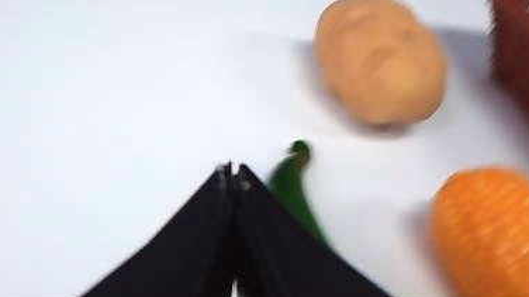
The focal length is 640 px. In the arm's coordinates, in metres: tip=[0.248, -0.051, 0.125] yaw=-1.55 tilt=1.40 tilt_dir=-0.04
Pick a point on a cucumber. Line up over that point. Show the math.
Cucumber: pixel (296, 190)
Where the gripper would land: below the picture
Gap right in the picture ~ 0.059 m
Gap up in the picture ~ 0.111 m
Picture right, in the arm's axes = (cos(yaw), sin(yaw)) = (cos(-1.55), sin(-1.55)) = (0.021, -1.000)
Picture up, in the arm's axes = (-sin(yaw), cos(yaw)) = (1.000, 0.021)
Move = gap right * picture right + gap up * picture up = 0.059 * (0.021, -1.000) + 0.111 * (1.000, 0.021) = (0.112, -0.057) m
Goal = tip + move = (0.248, -0.051) + (0.112, -0.057) = (0.360, -0.108) m
Length of the move = sqrt(0.112**2 + (-0.057)**2) = 0.126 m
Already lined up (within 0.02 m)? 0.126 >= 0.02, so no
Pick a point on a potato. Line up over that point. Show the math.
Potato: pixel (380, 61)
Where the gripper would land: below the picture
Gap right in the picture ~ 0.095 m
Gap up in the picture ~ 0.176 m
Picture right, in the arm's axes = (cos(yaw), sin(yaw)) = (cos(-1.55), sin(-1.55)) = (0.021, -1.000)
Picture up, in the arm's axes = (-sin(yaw), cos(yaw)) = (1.000, 0.021)
Move = gap right * picture right + gap up * picture up = 0.095 * (0.021, -1.000) + 0.176 * (1.000, 0.021) = (0.178, -0.091) m
Goal = tip + move = (0.248, -0.051) + (0.178, -0.091) = (0.426, -0.142) m
Length of the move = sqrt(0.178**2 + (-0.091)**2) = 0.200 m
Already lined up (within 0.02 m)? 0.200 >= 0.02, so no
